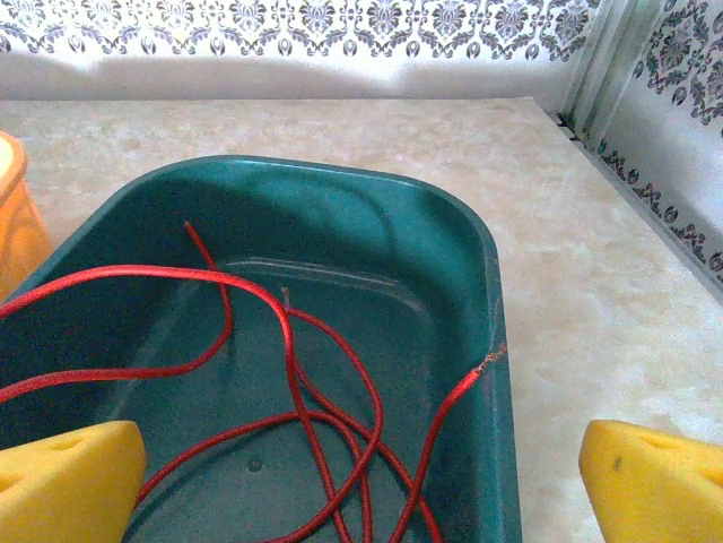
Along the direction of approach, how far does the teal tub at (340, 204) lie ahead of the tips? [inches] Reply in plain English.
Looking down the gripper's axis, the fingertips are behind the teal tub at (340, 204) by 5.8in.
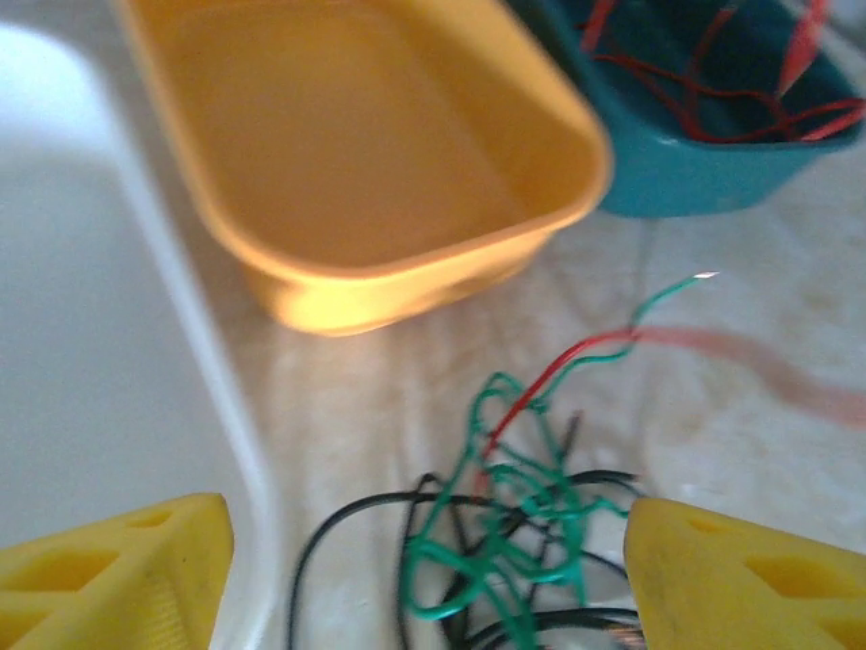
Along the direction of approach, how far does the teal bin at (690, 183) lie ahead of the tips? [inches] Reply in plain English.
Looking down the gripper's axis, the fingertips are behind the teal bin at (690, 183) by 7.8in.
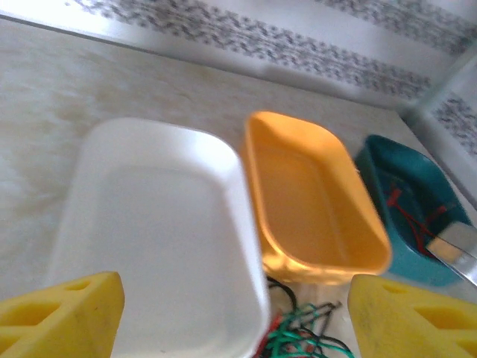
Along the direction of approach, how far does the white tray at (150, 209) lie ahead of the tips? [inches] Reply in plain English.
Looking down the gripper's axis, the fingertips are behind the white tray at (150, 209) by 8.3in.
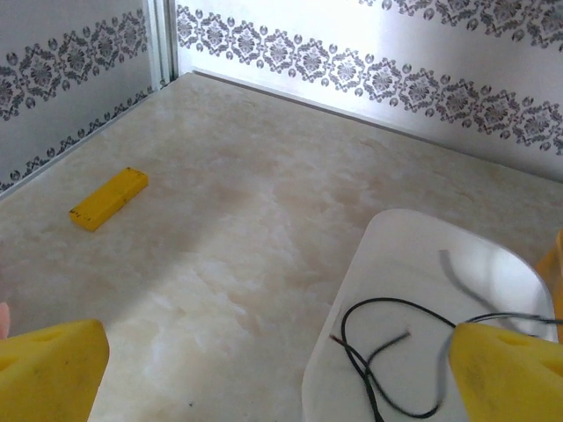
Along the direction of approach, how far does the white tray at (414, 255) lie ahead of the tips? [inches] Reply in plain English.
Looking down the gripper's axis, the fingertips are behind the white tray at (414, 255) by 9.5in.
